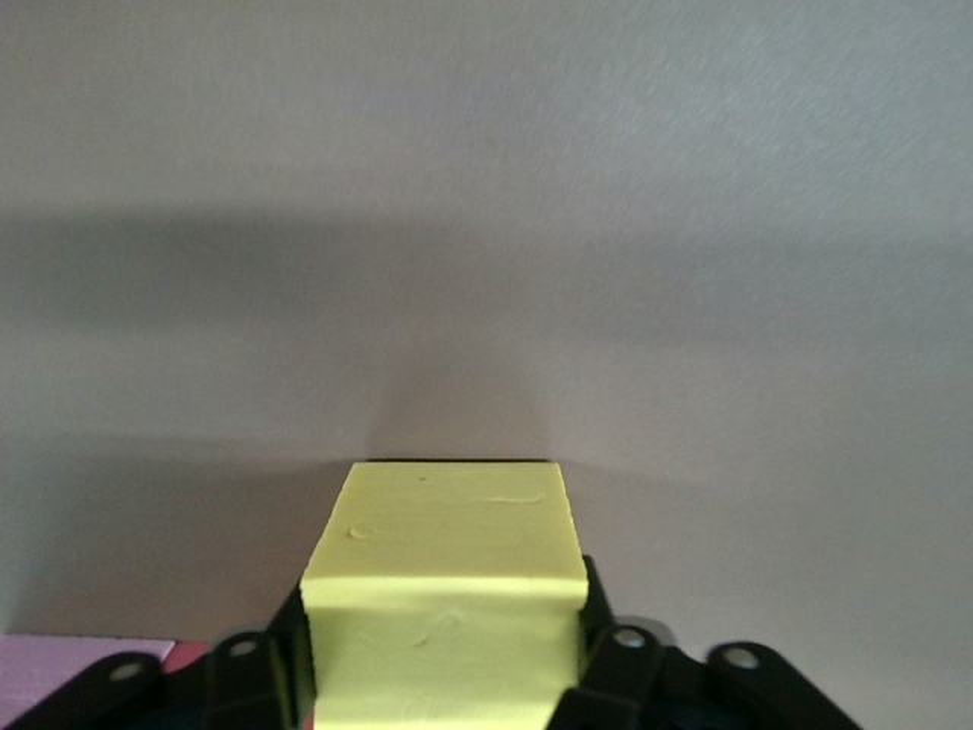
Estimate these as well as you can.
Question: Would shifting the purple block at <38, 665> a little to the right in the picture bring it closer to the yellow block at <444, 584> there?
Answer: Yes.

Question: On a slide of this picture viewed from its printed side, which way from the purple block at <38, 665> is the yellow block at <444, 584>, left or right?
Answer: Right.

Question: For the purple block at <38, 665> and the yellow block at <444, 584> to be equally far from the camera by moving only the yellow block at <444, 584>, should the yellow block at <444, 584> go away from the camera or toward the camera?
Answer: Away from the camera.

